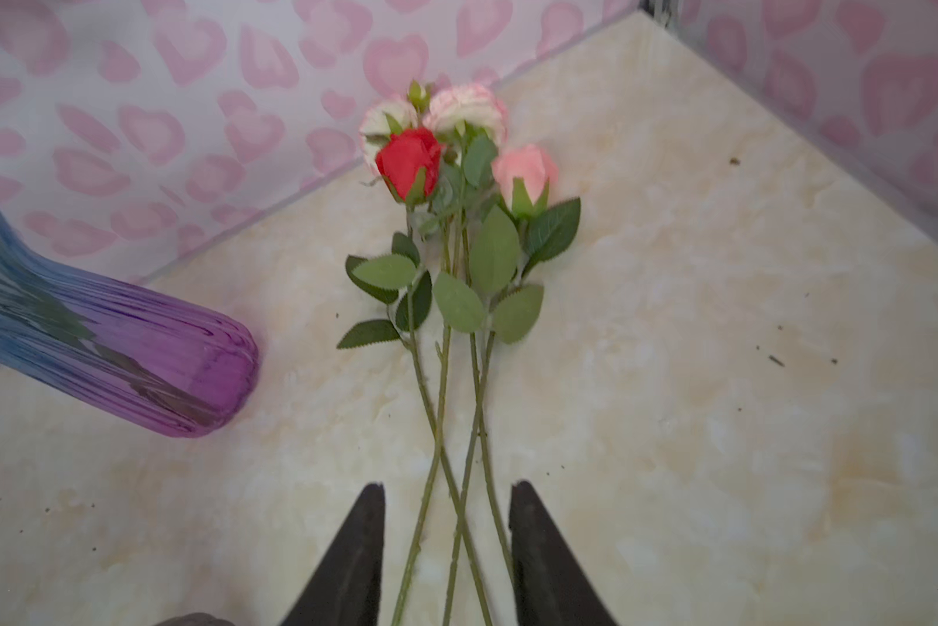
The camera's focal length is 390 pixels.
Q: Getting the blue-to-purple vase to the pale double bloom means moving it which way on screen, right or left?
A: right
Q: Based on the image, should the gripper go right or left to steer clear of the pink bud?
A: left
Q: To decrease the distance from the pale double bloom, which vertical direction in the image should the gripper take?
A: up
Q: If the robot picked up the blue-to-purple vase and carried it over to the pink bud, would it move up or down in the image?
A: up
